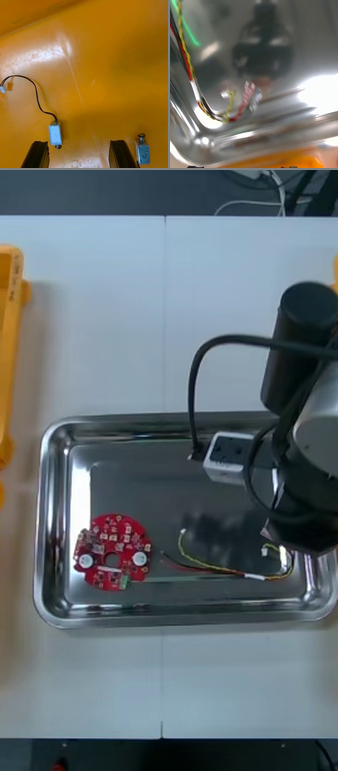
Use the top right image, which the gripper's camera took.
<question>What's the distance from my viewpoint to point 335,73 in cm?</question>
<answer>16.6 cm</answer>
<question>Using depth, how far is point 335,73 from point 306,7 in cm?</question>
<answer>6.8 cm</answer>
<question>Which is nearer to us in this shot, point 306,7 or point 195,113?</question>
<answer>Point 306,7</answer>
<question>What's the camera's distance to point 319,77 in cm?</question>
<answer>16.8 cm</answer>
